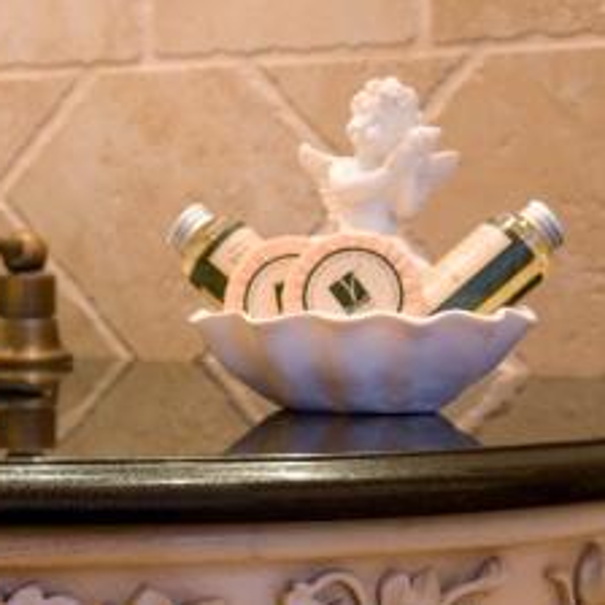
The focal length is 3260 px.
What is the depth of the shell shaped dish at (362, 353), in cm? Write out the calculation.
Edge pixels: (192, 327), (534, 325)
Physical size ≈ 15.5 cm
Apparent size = √((534 − 192)² + (327 − 325)²) = 342 px
Distance = focal length × physical size / apparent size = 3260 × 15.5 / 342 = 147.7 cm
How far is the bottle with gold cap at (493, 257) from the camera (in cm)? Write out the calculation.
Edge pixels: (423, 302), (563, 232)
Physical size ≈ 7.2 cm
Apparent size = √((563 − 423)² + (302 − 232)²) = 157 px
Distance = focal length × physical size / apparent size = 3260 × 7.2 / 157 = 149.5 cm
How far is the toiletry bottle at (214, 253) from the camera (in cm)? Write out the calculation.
Edge pixels: (242, 220), (200, 294)
Physical size ≈ 4.1 cm
Apparent size = √((242 − 200)² + (294 − 220)²) = 85 px
Distance = focal length × physical size / apparent size = 3260 × 4.1 / 85 = 157.2 cm
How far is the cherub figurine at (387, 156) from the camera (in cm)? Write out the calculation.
Edge pixels: (327, 229), (435, 125)
Physical size ≈ 7.3 cm
Apparent size = √((435 − 327)² + (229 − 125)²) = 150 px
Distance = focal length × physical size / apparent size = 3260 × 7.3 / 150 = 158.7 cm
